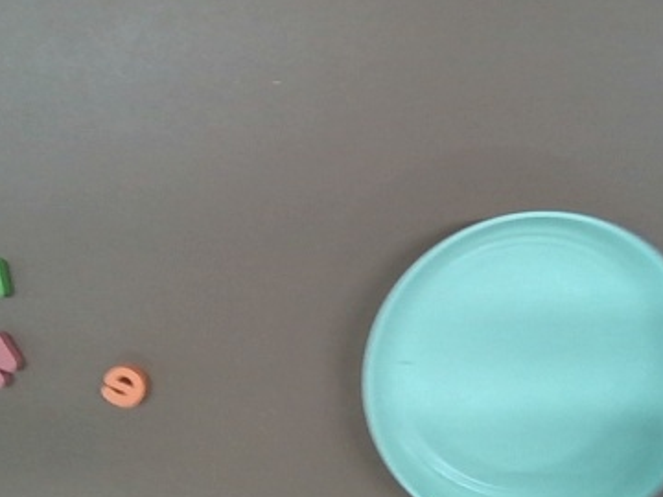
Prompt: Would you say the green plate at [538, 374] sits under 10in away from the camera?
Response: Nope

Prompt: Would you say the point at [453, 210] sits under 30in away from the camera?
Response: Yep

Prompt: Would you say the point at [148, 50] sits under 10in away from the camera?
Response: Nope

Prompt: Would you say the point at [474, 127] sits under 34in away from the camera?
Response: Yep

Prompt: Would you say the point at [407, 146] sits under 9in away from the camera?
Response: Nope

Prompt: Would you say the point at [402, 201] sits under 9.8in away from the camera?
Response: Nope

